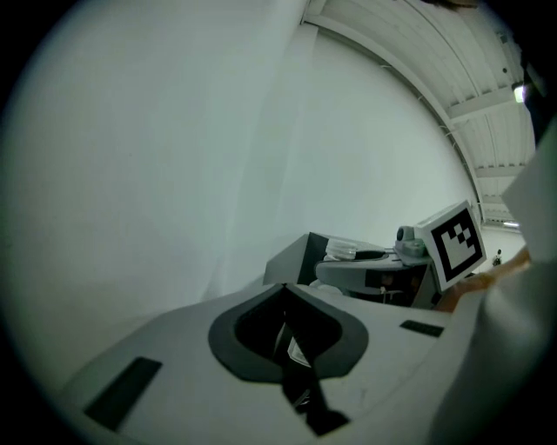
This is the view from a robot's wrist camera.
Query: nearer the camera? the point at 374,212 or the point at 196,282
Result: The point at 196,282.
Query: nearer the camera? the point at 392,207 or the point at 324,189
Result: The point at 324,189.
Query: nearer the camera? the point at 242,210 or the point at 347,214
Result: The point at 242,210.
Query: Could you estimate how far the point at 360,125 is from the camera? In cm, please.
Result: 59.6 centimetres.
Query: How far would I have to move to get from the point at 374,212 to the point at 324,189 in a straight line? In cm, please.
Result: 35.2 centimetres.
